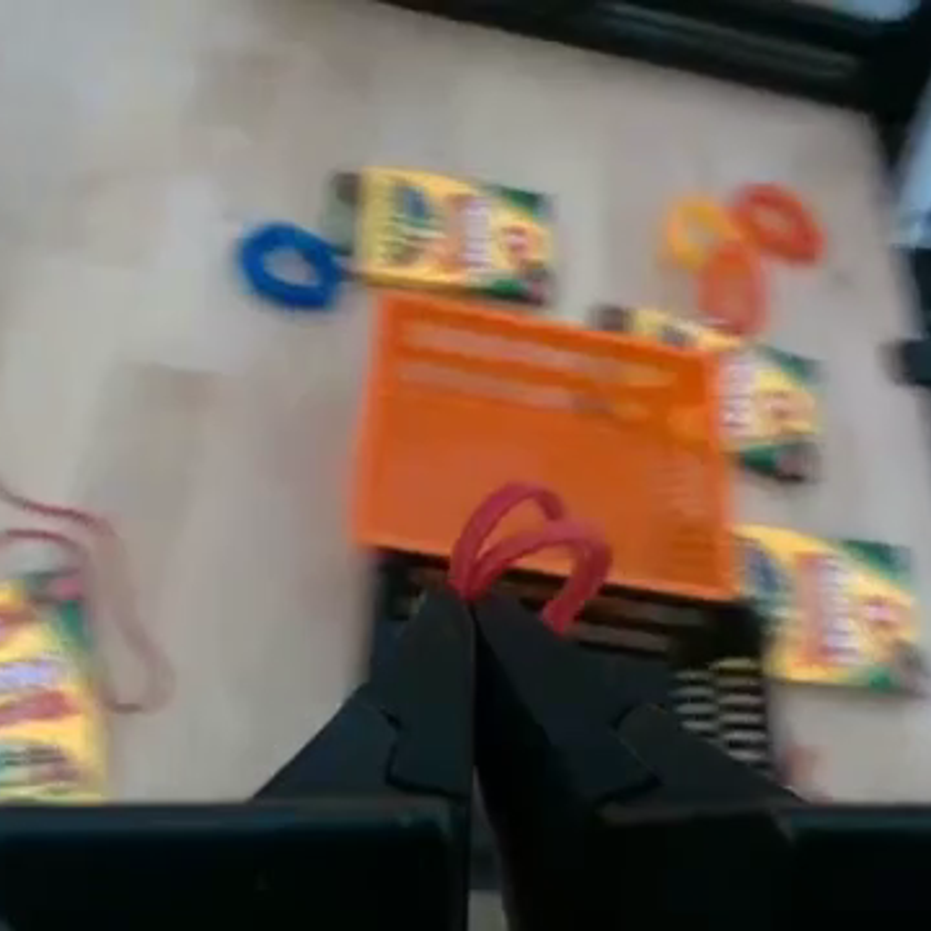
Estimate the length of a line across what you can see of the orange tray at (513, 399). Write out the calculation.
Actual size ≈ 15.3 cm
Opposite edges: (363, 415), (728, 472)
Size in the image = √((728 - 363)² + (472 - 415)²) = 369 px
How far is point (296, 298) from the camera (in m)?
0.410
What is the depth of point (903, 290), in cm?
48.9
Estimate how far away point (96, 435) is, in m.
0.367
